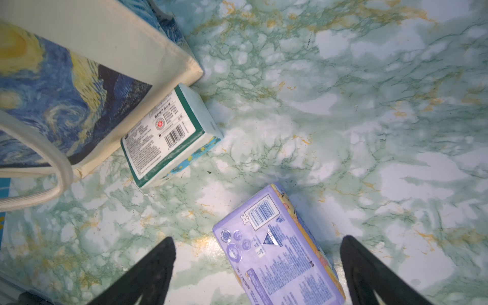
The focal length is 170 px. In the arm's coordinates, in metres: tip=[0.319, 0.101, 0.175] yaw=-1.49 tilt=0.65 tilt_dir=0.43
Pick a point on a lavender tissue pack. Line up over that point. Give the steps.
Lavender tissue pack: pixel (282, 267)
Where the gripper would land: (277, 209)
Gap right in the image ≈ 0.004 m
Gap up in the image ≈ -0.060 m
Image right, in the arm's axes = (cos(yaw), sin(yaw)) = (cos(-1.49), sin(-1.49)) = (0.081, -0.997)
Image up, in the arm's axes = (-sin(yaw), cos(yaw)) = (0.997, 0.081)
Move = gap right * image right + gap up * image up = 0.004 * (0.081, -0.997) + (-0.060) * (0.997, 0.081) = (-0.059, -0.009) m
Target = tip + move = (0.319, 0.101) + (-0.059, -0.009) = (0.260, 0.092) m
Distance to move = sqrt((-0.059)^2 + (-0.009)^2) = 0.060 m
Lined up already (within 0.02 m)? 0.060 >= 0.02, so no
